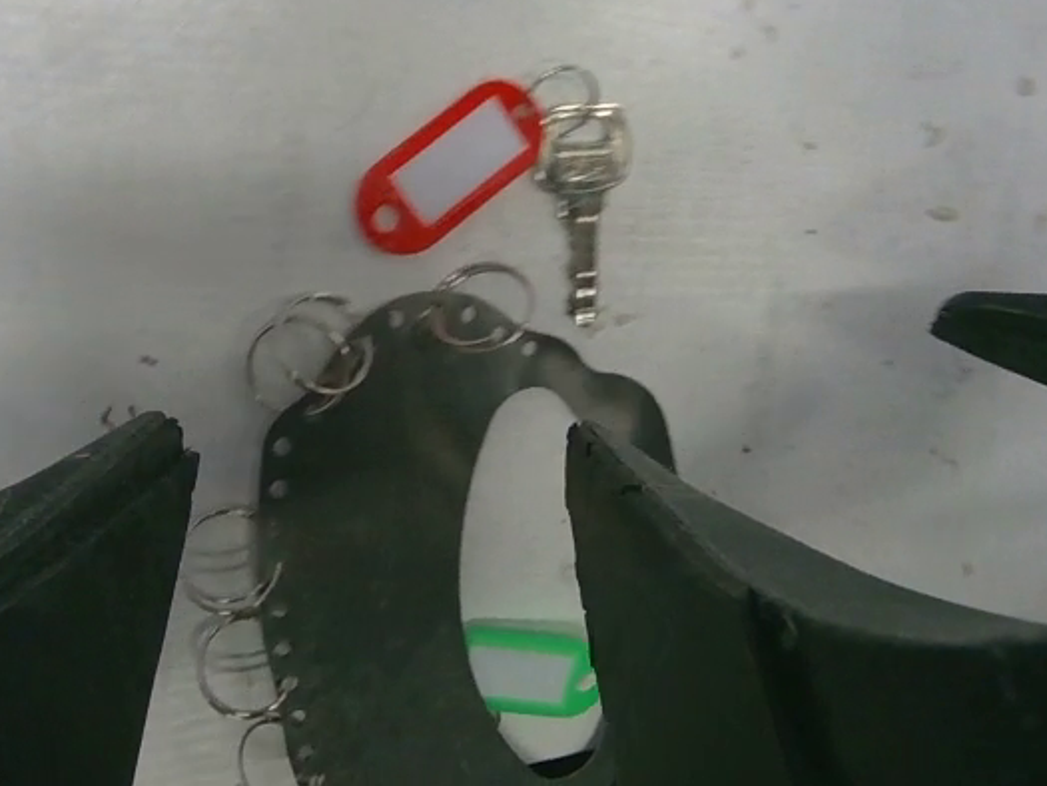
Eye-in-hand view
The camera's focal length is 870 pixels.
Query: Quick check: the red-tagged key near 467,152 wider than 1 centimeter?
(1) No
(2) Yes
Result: 2
